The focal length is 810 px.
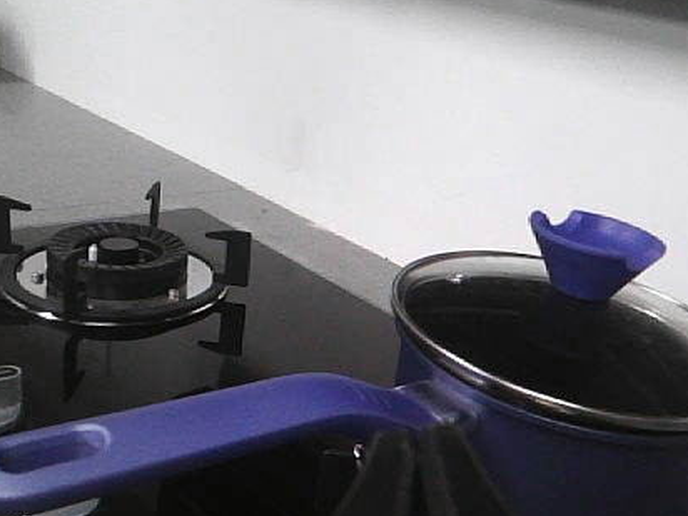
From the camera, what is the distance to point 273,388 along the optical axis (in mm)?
281

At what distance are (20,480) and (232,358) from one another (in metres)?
0.39

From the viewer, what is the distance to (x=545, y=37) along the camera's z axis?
0.65m

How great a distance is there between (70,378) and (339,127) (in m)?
0.40

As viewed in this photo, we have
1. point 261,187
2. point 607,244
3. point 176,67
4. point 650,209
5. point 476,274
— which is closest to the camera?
point 607,244

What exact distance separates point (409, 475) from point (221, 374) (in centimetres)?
50.6

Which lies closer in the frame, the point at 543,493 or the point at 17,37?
the point at 543,493

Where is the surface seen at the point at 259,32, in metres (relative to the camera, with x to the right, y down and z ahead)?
(-0.092, -0.249, 0.923)

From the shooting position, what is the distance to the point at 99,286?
25.90 inches

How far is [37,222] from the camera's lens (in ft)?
2.70

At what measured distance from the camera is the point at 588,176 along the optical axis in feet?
2.10

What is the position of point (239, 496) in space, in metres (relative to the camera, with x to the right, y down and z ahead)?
(-0.058, 0.134, 0.469)

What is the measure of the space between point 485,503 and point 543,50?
61.7cm

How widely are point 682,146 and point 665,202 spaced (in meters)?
0.04

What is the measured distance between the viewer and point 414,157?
779 millimetres

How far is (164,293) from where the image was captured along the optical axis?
67.8cm

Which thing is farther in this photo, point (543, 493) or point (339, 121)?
point (339, 121)

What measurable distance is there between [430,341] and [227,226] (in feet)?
1.84

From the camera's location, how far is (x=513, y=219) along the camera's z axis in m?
0.70

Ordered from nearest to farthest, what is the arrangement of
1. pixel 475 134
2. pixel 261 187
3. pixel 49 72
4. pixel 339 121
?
pixel 475 134, pixel 339 121, pixel 261 187, pixel 49 72

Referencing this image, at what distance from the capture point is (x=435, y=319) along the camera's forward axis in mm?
360

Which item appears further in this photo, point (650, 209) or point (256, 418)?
point (650, 209)

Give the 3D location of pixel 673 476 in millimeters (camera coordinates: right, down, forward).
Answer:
(129, 86, 311)
